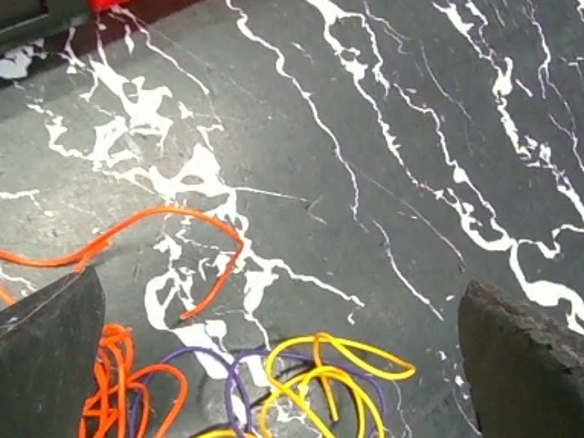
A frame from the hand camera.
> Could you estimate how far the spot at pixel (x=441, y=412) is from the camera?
28.6 cm.
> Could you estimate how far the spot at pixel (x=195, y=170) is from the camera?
26.7 cm.
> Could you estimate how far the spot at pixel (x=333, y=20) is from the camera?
30.1 cm.
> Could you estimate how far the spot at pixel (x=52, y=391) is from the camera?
11.8 cm.
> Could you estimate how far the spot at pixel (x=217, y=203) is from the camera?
26.7 cm.
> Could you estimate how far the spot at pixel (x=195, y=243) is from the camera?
26.1 cm.
